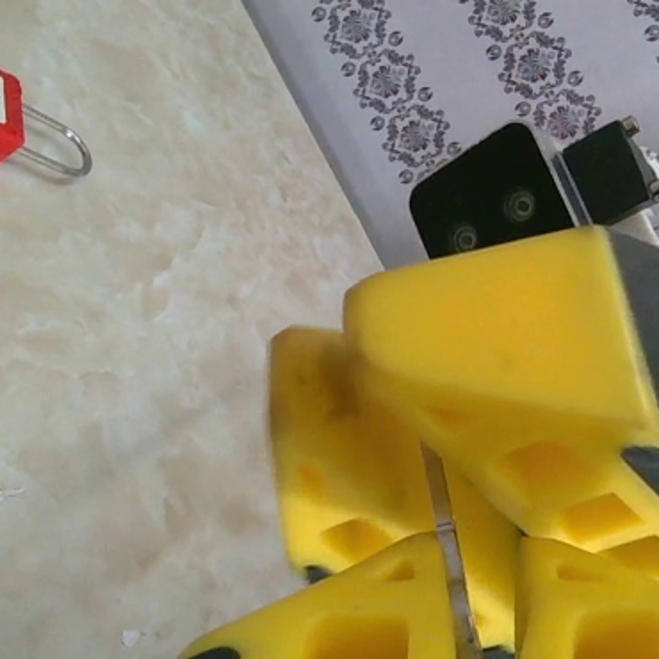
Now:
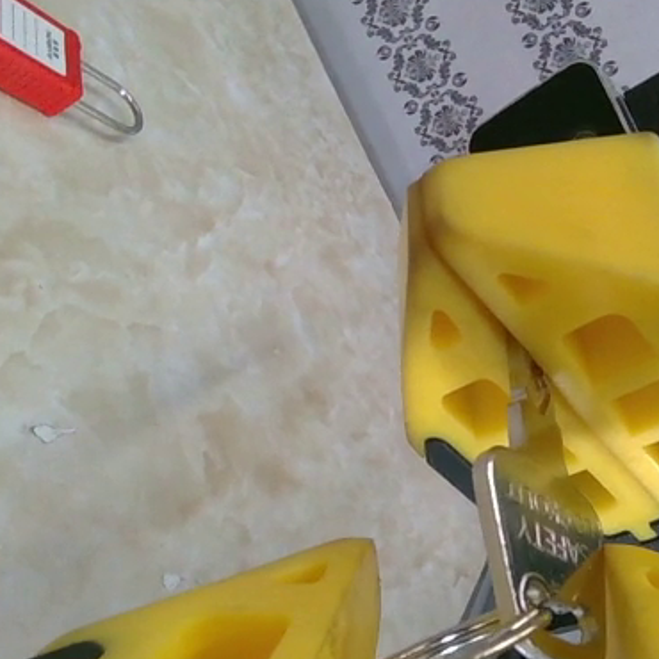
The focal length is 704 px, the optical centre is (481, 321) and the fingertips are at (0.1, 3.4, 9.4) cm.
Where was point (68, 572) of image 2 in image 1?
[18, 640]
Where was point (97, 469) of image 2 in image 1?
[48, 528]
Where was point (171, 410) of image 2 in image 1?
[129, 459]
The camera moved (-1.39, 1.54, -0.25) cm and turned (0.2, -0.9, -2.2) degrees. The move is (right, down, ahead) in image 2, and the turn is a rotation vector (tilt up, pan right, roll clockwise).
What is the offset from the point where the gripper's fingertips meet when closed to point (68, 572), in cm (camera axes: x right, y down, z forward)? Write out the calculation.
Same point in image 1: (18, 640)
Lens distortion: small
Corrected for the turn = (18, 640) rotated by (-0.2, 0.9, 2.2) degrees = (21, 622)
Parallax in y = 622 - 572 = 50 px
Pixels from centre = 622 - 321 = 301 px
Depth = (focal length * move down - pixels from centre * move ahead) / parallax = (704 * 1.54 - 301 * (-0.25)) / 50 = (1084.16 - (-75.25)) / 50 = 1159.41 / 50 = 23.2 cm
Right of the camera ~ -13.8 cm
Down from the camera ~ 8.4 cm
From the fingertips = (right, down, depth) - fingertips = (-13.8, 8.4, 23.2) - (0.1, 3.4, 9.4) = (-13.9, 5.0, 13.8) cm
Would the fingertips close on that exact spot? no
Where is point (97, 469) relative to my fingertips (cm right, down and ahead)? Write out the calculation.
Same point in image 1: (48, 528)
Lens distortion: small
Corrected for the turn = (48, 528) rotated by (-0.2, 0.9, 2.2) degrees = (55, 512)
Parallax in y = 512 - 469 = 43 px
Pixels from centre = 512 - 321 = 191 px
Depth = (focal length * move down - pixels from centre * move ahead) / parallax = (704 * 1.54 - 191 * (-0.25)) / 43 = (1084.16 - (-47.75)) / 43 = 1131.91 / 43 = 26.3 cm
Right of the camera ~ -14.5 cm
Down from the camera ~ 5.6 cm
From the fingertips = (right, down, depth) - fingertips = (-14.5, 5.6, 26.3) - (0.1, 3.4, 9.4) = (-14.6, 2.2, 16.9) cm
Would the fingertips close on that exact spot? no
